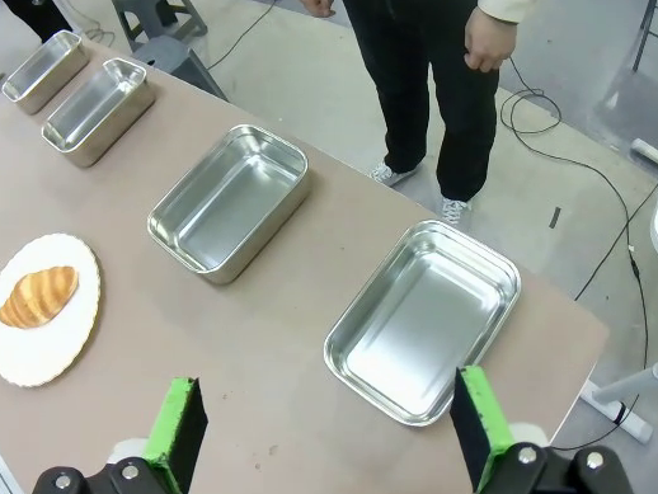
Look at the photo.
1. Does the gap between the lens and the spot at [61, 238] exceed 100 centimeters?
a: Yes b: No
b: No
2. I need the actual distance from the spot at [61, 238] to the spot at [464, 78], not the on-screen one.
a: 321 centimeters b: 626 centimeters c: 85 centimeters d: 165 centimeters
c: 85 centimeters
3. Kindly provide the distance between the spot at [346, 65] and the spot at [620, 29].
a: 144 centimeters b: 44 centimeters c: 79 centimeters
a: 144 centimeters
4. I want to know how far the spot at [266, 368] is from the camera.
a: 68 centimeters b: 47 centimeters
b: 47 centimeters
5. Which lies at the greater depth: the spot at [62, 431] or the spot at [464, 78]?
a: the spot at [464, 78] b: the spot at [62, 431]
a: the spot at [464, 78]
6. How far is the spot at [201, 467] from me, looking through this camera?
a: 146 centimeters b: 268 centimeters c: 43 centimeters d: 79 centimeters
c: 43 centimeters
